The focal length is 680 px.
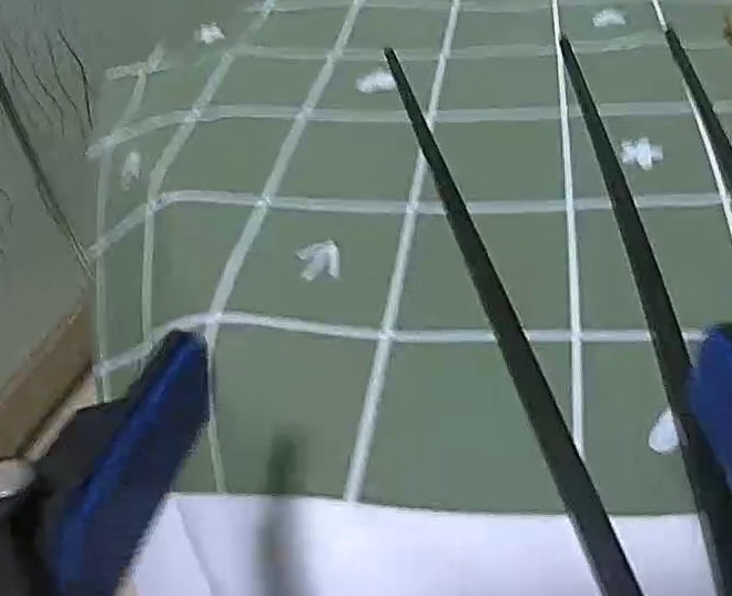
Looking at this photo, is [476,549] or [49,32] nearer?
[476,549]

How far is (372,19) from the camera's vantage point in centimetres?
30.3

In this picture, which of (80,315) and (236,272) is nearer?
(236,272)

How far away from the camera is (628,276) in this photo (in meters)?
0.17

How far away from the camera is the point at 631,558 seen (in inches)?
4.96

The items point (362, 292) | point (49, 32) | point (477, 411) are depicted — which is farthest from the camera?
point (49, 32)

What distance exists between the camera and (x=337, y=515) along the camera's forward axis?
5.71 inches

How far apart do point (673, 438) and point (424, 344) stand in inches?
2.60

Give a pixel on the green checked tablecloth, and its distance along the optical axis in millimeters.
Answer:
(272, 137), 247 millimeters

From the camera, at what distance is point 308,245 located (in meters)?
0.20

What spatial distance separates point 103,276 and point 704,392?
227 millimetres

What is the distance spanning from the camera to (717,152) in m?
0.20

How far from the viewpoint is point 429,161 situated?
0.22 meters

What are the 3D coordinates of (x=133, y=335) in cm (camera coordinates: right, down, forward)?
(-8.1, 1.5, 23.0)

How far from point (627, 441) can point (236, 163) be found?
16.1 centimetres

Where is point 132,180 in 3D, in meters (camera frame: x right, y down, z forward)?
(-0.092, -0.042, 0.253)

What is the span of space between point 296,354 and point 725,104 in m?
0.17

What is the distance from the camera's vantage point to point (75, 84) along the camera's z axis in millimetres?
655
